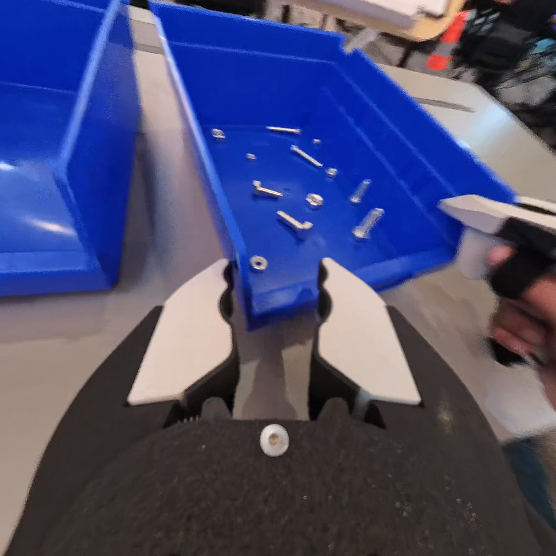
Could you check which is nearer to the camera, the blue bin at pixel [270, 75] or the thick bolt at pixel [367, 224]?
thick bolt

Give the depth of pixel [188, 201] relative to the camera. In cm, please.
23.6

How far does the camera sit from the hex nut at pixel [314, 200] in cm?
26.4

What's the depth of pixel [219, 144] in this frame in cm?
28.7

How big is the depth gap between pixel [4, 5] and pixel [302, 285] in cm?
6.8

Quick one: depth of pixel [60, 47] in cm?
25.2

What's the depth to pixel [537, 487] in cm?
25.6

